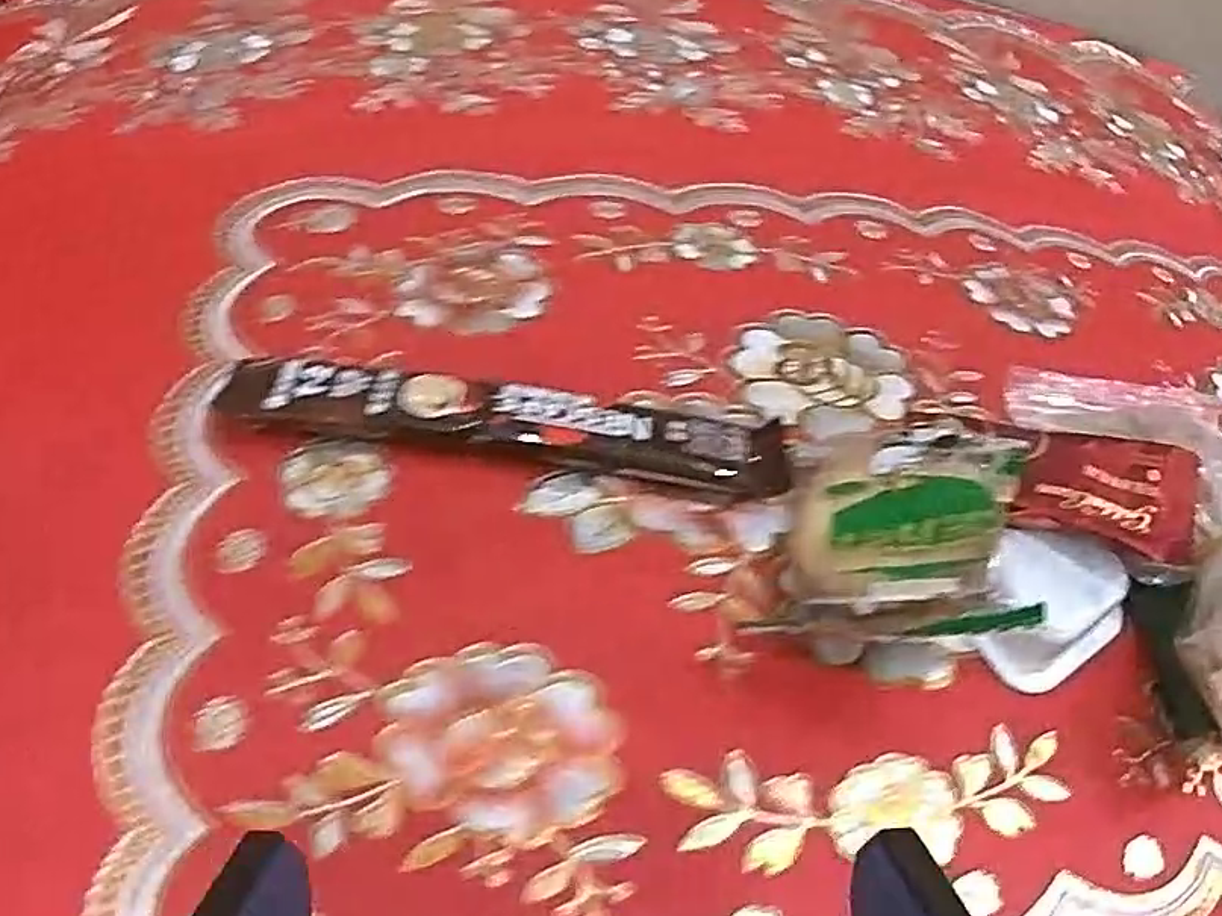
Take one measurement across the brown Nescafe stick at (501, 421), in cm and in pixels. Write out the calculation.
Actual size ~ 15.0 cm
Opposite edges: (226, 380), (788, 464)
Apparent size = sqrt((788 - 226)**2 + (464 - 380)**2) = 568 px
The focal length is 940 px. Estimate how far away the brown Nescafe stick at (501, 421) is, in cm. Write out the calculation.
Depth = focal length * actual size / apparent size = 940 * 15.0 / 568 = 24.8 cm
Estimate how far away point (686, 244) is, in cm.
29.8
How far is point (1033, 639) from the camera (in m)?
0.21
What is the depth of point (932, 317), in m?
0.29
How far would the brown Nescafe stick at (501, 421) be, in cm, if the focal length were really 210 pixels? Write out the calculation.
Depth = focal length * actual size / apparent size = 210 * 15.0 / 568 = 5.5 cm
